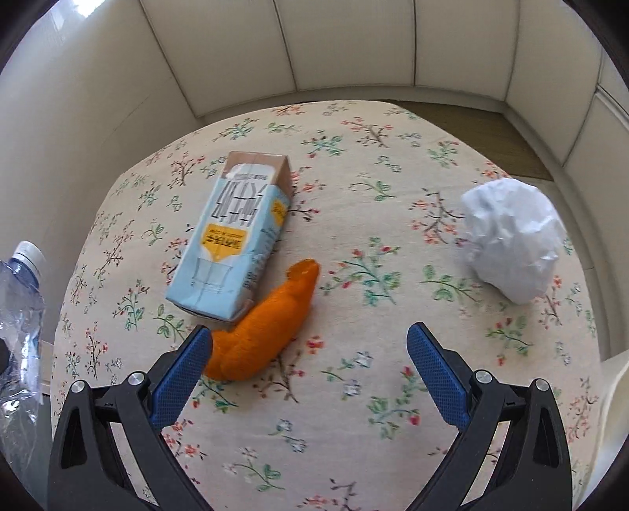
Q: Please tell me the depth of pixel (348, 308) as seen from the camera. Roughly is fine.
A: 14 centimeters
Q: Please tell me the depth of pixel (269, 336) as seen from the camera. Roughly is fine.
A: 12 centimeters
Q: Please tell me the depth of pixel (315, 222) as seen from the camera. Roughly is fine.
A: 17 centimeters
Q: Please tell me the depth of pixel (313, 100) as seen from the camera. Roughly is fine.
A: 71 centimeters
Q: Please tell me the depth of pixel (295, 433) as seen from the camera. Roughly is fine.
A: 11 centimeters
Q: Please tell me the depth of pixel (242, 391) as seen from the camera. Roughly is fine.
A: 13 centimeters
